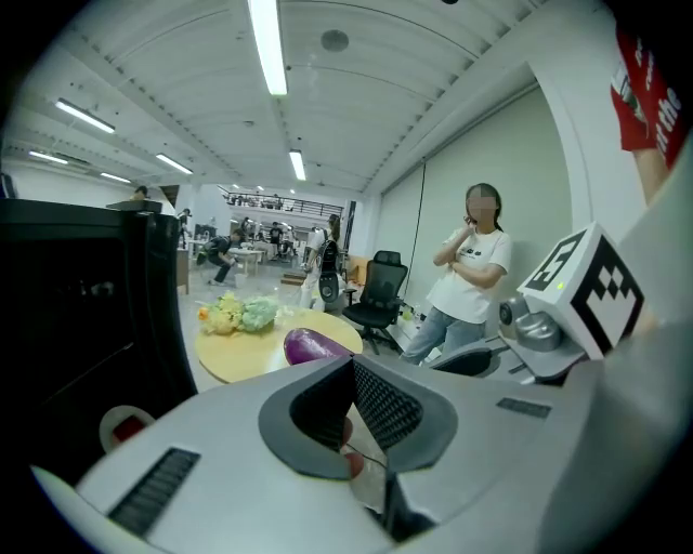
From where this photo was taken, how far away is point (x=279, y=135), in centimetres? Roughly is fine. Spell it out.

two hundred one centimetres

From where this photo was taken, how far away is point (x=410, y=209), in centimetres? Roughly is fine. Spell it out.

two hundred thirty-eight centimetres

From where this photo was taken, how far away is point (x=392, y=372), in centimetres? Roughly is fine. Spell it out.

eight centimetres

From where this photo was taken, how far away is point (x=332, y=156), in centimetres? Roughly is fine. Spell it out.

two hundred seventy-nine centimetres

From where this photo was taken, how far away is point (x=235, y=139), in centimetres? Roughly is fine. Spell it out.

two hundred thirteen centimetres

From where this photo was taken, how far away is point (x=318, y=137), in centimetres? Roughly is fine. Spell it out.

two hundred twenty-four centimetres

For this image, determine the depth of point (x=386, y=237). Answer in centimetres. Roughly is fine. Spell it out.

three hundred twenty-one centimetres

